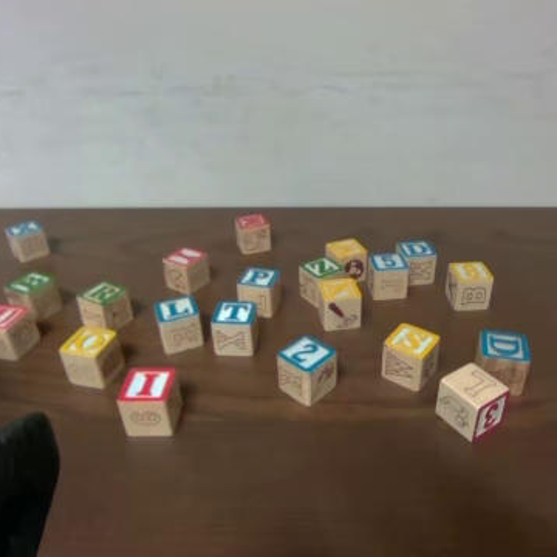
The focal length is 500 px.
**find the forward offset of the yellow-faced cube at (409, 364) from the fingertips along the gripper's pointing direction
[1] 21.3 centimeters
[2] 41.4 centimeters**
1

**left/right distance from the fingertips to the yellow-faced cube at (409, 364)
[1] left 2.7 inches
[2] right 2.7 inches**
2

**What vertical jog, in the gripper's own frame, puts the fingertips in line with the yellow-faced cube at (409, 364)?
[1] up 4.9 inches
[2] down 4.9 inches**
2

